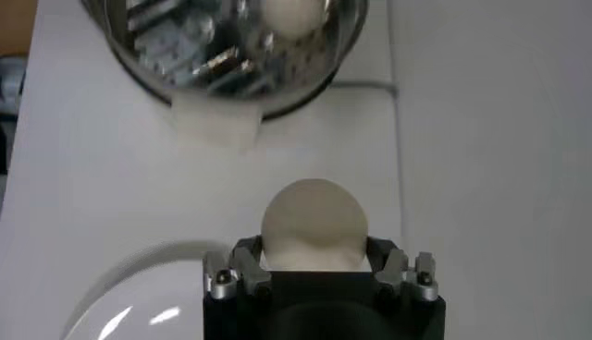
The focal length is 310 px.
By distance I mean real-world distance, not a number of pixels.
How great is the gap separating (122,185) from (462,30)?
530 millimetres

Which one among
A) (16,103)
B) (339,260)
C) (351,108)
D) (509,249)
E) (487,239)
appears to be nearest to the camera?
(339,260)

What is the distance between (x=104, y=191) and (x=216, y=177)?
157 millimetres

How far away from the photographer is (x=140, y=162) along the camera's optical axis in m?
0.46

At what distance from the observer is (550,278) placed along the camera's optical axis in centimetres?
29.4

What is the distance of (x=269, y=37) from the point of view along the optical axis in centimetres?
37.5

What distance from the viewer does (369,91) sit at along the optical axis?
0.57m

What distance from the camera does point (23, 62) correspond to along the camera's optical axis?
0.95 metres

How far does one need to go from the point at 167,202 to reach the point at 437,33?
487mm

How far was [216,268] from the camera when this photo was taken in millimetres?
162

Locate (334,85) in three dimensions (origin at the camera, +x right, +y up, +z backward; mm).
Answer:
(64, 160, -557)

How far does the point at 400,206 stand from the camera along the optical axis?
54.1 cm

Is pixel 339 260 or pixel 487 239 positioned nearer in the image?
pixel 339 260

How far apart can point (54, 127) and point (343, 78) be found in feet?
1.53

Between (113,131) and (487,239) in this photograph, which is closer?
(487,239)

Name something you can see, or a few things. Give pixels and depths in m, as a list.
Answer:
- baozi (314, 224): 0.229 m

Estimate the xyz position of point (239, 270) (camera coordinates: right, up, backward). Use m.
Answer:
(-0.033, -0.052, -0.166)

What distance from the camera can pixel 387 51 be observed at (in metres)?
0.60
